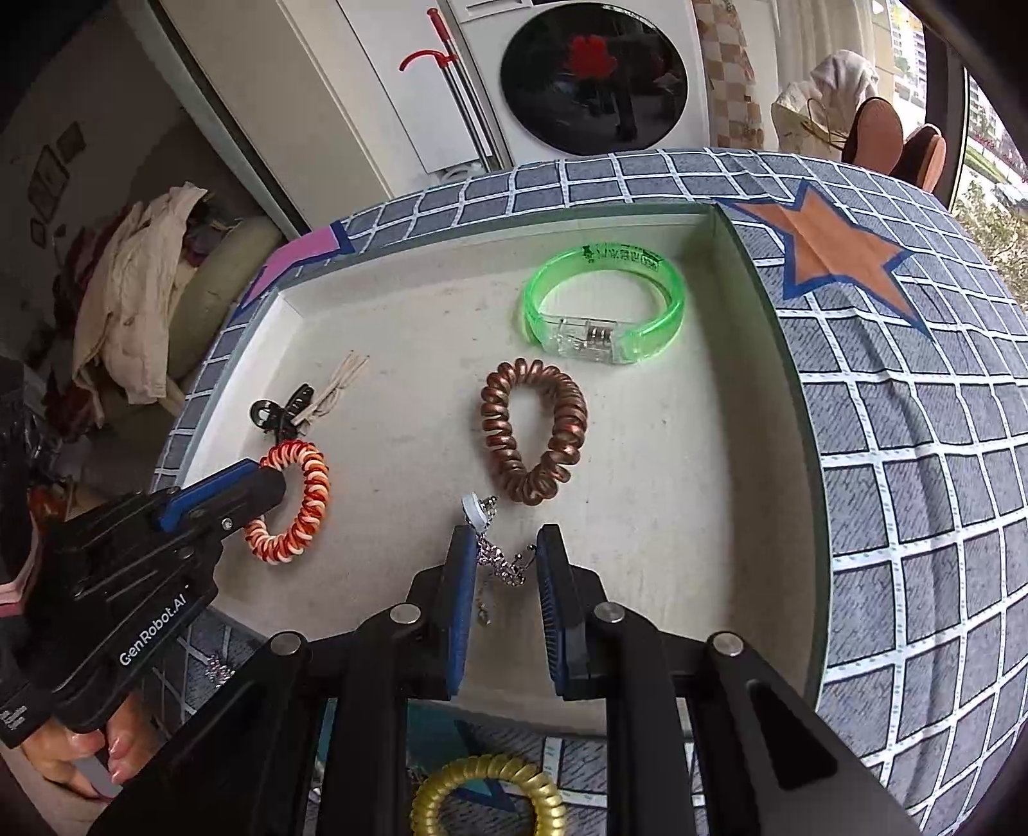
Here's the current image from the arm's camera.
**Question:** If you faced the camera, which of your ears, right or left, would be farther from the white tray at <691, 503>?
**Answer:** right

**Question:** To look directly at the white tray at <691, 503>, should a person sharing the camera's viewpoint turn right or left?
**Answer:** right

